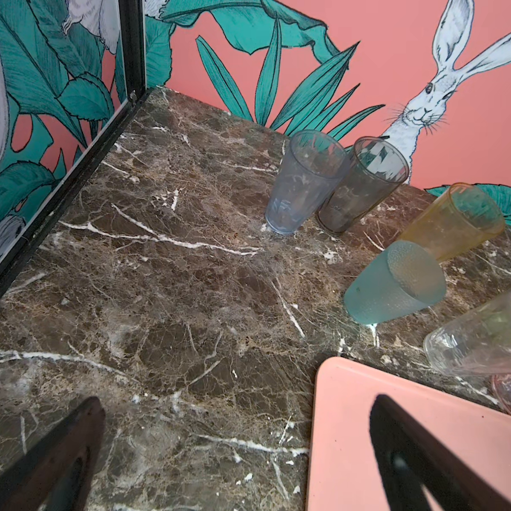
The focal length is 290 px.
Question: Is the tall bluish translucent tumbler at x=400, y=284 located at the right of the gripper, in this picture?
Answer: Yes.

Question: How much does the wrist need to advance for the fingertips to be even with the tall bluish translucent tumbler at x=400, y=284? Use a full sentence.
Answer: Only counting the approach direction, the tall bluish translucent tumbler at x=400, y=284 is forward of the fingertip plane by 214 mm.

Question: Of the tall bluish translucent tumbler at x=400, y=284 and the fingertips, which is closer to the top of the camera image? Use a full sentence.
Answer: The tall bluish translucent tumbler at x=400, y=284 is nearer the top of the camera image than the fingertips.

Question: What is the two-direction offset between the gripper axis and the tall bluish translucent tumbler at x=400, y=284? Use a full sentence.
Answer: Move the gripper 195 mm to the right and 97 mm down.

